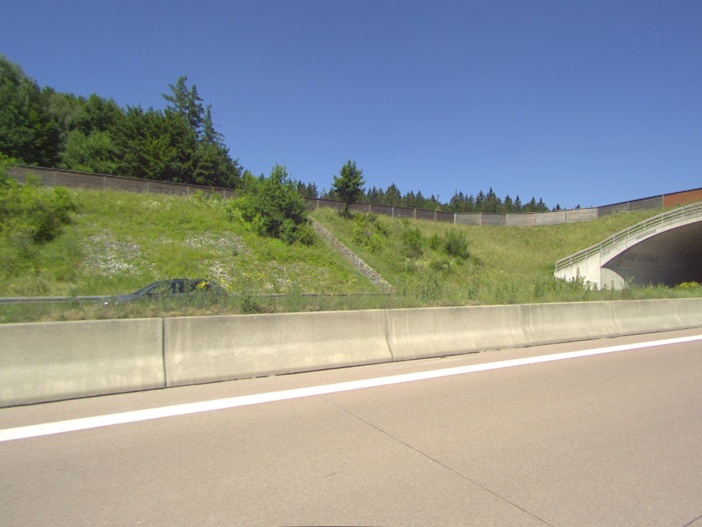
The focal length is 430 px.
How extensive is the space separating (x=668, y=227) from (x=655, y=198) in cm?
654

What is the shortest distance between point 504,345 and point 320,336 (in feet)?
13.4

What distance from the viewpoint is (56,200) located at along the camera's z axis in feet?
100

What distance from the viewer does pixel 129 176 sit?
1697 inches

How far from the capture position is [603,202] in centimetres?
6265

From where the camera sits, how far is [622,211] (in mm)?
58027

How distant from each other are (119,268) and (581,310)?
87.2ft

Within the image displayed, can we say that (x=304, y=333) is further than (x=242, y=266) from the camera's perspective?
No

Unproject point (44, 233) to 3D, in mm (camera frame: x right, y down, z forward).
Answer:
(-20569, -1918, 28134)

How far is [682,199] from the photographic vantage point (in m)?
53.7

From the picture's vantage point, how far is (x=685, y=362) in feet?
24.5

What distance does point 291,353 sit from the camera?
6.22 m

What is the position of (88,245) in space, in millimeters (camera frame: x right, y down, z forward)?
(-18100, -1178, 29075)

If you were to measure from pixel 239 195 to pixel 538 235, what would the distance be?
4211cm

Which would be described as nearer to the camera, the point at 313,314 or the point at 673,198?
the point at 313,314

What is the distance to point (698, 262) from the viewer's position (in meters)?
65.3

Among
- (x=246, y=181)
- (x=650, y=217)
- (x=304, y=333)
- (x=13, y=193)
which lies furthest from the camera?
(x=650, y=217)

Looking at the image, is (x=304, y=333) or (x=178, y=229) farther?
(x=178, y=229)

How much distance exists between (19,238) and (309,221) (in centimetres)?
2368

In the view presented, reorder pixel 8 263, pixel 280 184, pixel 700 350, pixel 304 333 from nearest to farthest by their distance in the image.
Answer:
1. pixel 304 333
2. pixel 700 350
3. pixel 8 263
4. pixel 280 184

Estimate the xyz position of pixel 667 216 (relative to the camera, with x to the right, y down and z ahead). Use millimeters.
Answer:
(36338, -5138, 51374)

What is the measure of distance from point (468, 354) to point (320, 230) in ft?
127

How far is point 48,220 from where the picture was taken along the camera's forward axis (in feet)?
92.3
